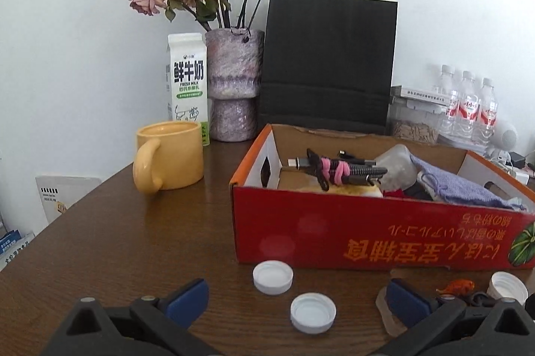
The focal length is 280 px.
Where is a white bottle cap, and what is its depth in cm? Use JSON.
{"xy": [313, 310], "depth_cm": 17.6}
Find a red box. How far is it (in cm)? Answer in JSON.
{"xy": [304, 229], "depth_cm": 20.5}
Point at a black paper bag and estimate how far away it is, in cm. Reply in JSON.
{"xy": [327, 67], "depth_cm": 48.4}
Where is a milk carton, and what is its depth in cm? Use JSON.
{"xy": [186, 69], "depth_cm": 43.9}
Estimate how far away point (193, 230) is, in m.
0.266
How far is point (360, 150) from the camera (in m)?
0.399
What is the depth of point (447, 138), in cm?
52.5
